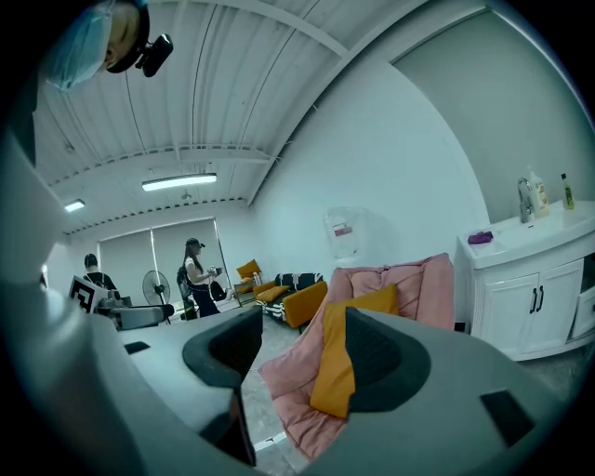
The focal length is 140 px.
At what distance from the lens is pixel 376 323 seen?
0.067m

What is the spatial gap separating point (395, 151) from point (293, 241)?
6.391 feet

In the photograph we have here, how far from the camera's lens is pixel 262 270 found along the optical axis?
3.756m

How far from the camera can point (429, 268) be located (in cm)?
43.5

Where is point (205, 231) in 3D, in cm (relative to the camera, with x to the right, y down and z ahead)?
(-249.3, -20.2, 327.2)

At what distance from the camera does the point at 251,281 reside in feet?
10.819

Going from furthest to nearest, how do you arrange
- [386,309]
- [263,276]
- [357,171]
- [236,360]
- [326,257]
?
[263,276] → [326,257] → [357,171] → [386,309] → [236,360]

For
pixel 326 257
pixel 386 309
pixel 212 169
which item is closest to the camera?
pixel 386 309

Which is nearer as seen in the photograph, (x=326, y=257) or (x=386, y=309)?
(x=386, y=309)

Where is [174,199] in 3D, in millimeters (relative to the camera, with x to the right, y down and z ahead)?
(-2963, -944, 2558)

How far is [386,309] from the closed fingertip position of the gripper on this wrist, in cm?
54.8

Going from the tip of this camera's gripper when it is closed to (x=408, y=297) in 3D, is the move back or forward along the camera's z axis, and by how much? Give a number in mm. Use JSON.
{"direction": "forward", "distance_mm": 373}

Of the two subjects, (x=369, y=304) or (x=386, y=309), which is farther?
(x=369, y=304)

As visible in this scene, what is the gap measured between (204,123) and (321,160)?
163.2 cm

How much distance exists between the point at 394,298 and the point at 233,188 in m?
3.691

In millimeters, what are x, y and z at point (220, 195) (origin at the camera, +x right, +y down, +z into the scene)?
(-2079, -1144, 3269)

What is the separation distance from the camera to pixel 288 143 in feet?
6.853

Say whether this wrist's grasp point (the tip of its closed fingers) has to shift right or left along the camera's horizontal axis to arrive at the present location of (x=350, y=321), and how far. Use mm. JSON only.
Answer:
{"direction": "right", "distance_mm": 42}

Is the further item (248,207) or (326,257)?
(248,207)

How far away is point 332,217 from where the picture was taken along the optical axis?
1264mm

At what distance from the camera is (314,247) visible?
6.635 ft

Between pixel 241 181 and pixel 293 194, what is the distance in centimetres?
160.5

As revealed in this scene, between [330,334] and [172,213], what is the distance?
418.5cm

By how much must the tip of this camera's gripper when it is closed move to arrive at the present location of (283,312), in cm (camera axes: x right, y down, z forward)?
(-21.4, 86.4, 152.3)

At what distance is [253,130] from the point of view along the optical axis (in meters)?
1.745

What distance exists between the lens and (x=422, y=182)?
820mm

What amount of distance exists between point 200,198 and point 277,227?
220.1 centimetres
